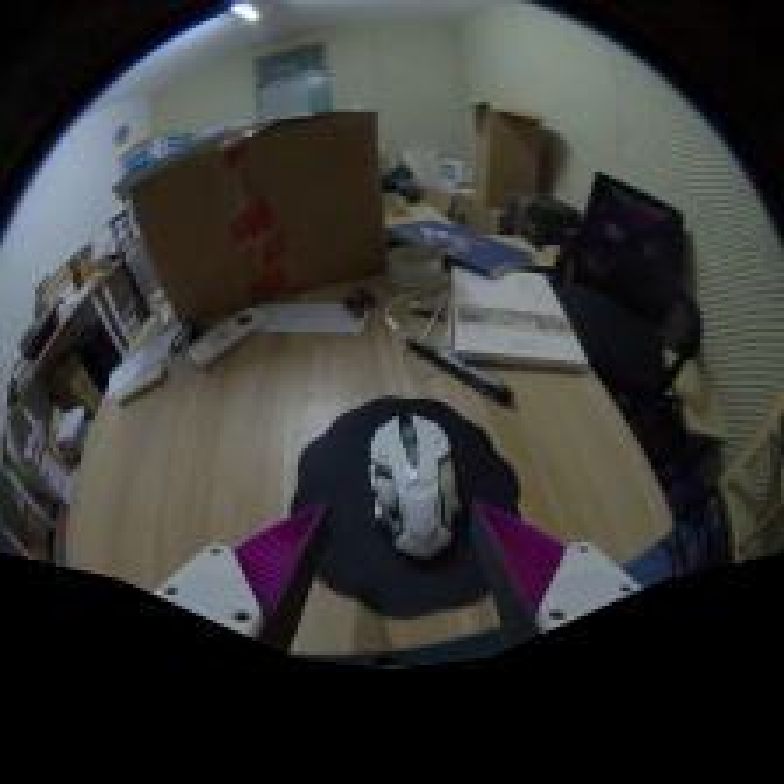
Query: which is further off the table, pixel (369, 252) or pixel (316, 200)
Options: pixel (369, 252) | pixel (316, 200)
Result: pixel (316, 200)
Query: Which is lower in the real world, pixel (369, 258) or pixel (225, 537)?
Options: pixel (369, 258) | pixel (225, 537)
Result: pixel (225, 537)
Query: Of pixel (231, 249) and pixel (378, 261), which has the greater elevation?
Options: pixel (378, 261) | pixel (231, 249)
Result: pixel (231, 249)
